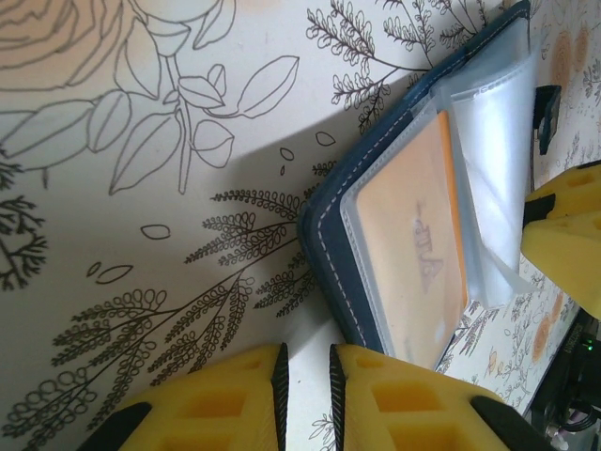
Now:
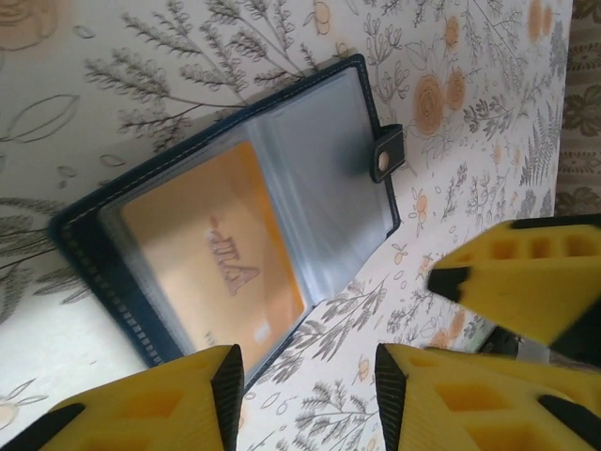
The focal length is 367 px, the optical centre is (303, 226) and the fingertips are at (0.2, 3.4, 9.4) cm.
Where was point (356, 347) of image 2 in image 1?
[489, 338]
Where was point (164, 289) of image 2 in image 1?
[379, 286]
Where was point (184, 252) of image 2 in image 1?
[396, 245]
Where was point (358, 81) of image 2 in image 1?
[526, 34]
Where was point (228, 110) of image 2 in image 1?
[418, 74]
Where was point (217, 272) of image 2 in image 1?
[417, 266]
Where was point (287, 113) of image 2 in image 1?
[474, 76]
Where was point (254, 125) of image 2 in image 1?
[449, 91]
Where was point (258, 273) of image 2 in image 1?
[442, 267]
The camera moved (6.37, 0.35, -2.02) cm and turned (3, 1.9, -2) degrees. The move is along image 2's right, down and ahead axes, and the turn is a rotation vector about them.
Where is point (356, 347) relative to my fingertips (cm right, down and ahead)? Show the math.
Match in image 1: (489, 338)
Lens distortion: small
Without the rotation = (489, 338) rotated by (-3, -1.9, 2) degrees = (473, 364)
Shift in x = 473 - 356 = 117 px
Pixels from centre = 473 - 303 = 170 px
Depth = (focal length · move right - pixels from centre · move ahead) / shift = (367 · 6.37 - 170 · (-2.02)) / 117 = (2337.79 - (-343.4)) / 117 = 2681.19 / 117 = 22.9 cm
Right of the camera = (x - centre x) · depth / focal length = (356 - 303) · 22.9 / 367 = 3.3 cm
Down from the camera = (y - centre y) · depth / focal length = (347 - 226) · 22.9 / 367 = 7.6 cm
Offset = (right, down, depth) - fingertips = (3.3, 7.6, 22.9) - (0.2, 3.4, 9.4) = (3.1, 4.2, 13.5) cm
Between the fingers? no
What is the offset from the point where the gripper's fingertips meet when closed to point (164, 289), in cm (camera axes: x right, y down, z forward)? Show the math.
Match in image 1: (379, 286)
Lens distortion: small
Without the rotation = (379, 286) rotated by (-3, -1.9, 2) degrees = (365, 308)
Shift in x = 365 - 164 = 201 px
Pixels from centre = 365 - 303 = 62 px
Depth = (focal length · move right - pixels from centre · move ahead) / shift = (367 · 6.37 - 62 · (-2.02)) / 201 = (2337.79 - (-125.24)) / 201 = 2463.03 / 201 = 12.3 cm
Right of the camera = (x - centre x) · depth / focal length = (164 - 303) · 12.3 / 367 = -4.7 cm
Down from the camera = (y - centre y) · depth / focal length = (289 - 226) · 12.3 / 367 = 2.1 cm
Offset = (right, down, depth) - fingertips = (-4.7, 2.1, 12.3) - (0.2, 3.4, 9.4) = (-4.9, -1.3, 2.9) cm
Between the fingers? no
